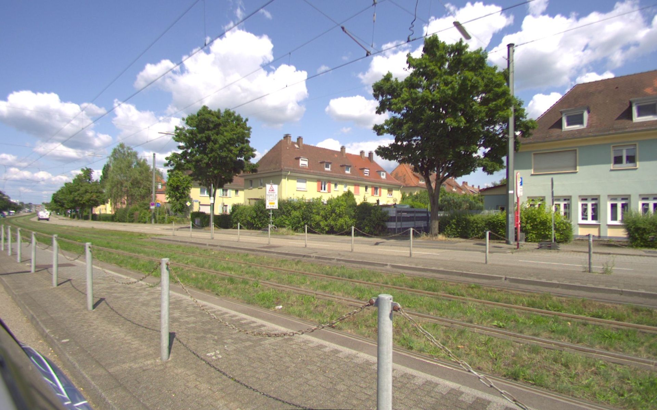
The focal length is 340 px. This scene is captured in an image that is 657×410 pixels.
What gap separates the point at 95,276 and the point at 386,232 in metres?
19.2

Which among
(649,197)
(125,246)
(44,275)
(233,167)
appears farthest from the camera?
(233,167)

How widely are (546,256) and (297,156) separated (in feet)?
108

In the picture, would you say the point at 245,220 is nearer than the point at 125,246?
No

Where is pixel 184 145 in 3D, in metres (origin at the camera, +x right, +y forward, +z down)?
(-13.99, 34.29, -5.67)

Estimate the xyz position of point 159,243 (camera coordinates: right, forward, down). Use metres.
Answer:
(-9.52, 19.81, 2.21)

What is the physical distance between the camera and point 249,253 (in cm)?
1406

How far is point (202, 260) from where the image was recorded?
12008mm

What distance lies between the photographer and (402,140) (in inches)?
804

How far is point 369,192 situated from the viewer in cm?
5090

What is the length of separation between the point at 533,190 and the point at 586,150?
11.8 ft

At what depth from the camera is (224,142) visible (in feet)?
100

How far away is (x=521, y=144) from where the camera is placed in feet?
65.1

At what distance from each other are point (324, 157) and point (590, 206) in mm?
32716

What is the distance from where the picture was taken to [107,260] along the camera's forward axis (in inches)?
465

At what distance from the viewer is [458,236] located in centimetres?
2227

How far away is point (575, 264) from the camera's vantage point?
1196cm

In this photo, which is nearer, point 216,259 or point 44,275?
point 44,275

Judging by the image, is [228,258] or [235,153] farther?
[235,153]

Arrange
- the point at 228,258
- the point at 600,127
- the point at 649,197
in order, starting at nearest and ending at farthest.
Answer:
the point at 228,258, the point at 649,197, the point at 600,127

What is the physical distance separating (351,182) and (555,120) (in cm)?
2679

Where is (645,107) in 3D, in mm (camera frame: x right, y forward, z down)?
(18851, 19988, -5501)

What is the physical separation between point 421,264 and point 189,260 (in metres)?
7.80
